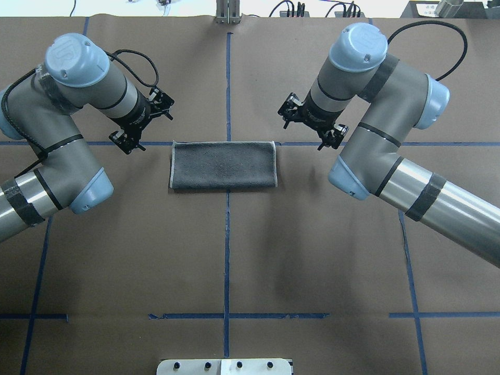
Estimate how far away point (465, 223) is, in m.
0.519
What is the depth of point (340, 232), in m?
0.821
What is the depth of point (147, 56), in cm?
98.2
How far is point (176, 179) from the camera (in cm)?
84.8
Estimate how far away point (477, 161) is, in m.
0.889
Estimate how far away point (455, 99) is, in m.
0.944
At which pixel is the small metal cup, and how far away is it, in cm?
(445, 9), 108.2 cm
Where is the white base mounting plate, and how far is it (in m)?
(194, 366), 0.706 m
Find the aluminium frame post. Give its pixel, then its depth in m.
(227, 11), 0.989 m
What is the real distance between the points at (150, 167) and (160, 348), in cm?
39.8
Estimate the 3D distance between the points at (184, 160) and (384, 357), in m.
0.600
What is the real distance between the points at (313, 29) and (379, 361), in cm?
85.0
